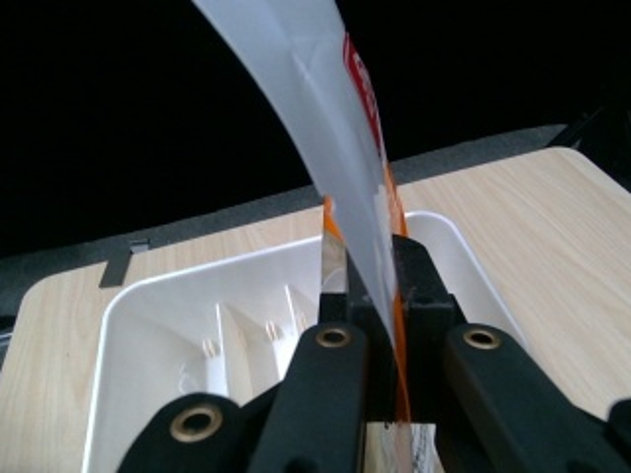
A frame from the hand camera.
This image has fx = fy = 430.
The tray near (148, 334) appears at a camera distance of 30.4 centimetres.
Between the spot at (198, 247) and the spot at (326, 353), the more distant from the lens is the spot at (198, 247).
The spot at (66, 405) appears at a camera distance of 33.7 centimetres.
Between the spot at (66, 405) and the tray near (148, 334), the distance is 10.3 centimetres.
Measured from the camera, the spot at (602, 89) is 114.6 centimetres away.
